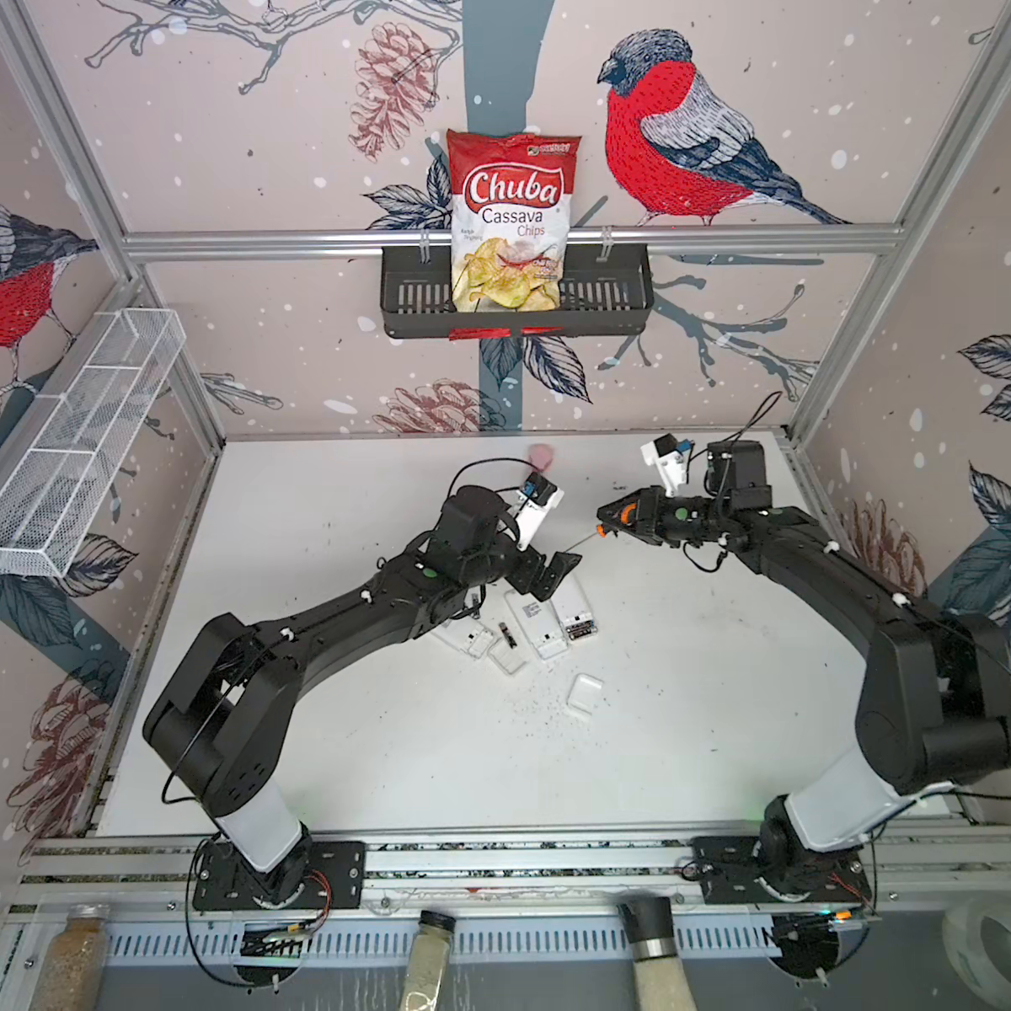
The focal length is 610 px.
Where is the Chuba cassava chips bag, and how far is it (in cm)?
(510, 197), 84.1 cm
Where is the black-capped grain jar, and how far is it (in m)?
(643, 914), 0.681 m
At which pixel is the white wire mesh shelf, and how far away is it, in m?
(36, 515), 0.720 m
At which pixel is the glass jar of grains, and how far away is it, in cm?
(76, 960), 65.8 cm
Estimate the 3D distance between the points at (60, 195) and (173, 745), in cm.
79.8
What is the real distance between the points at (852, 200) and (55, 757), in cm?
137.6
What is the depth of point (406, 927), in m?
0.71
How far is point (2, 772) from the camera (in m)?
0.73
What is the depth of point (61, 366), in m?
0.82
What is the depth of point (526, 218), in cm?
85.5
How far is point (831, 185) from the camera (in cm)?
90.4
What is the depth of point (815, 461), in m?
1.24
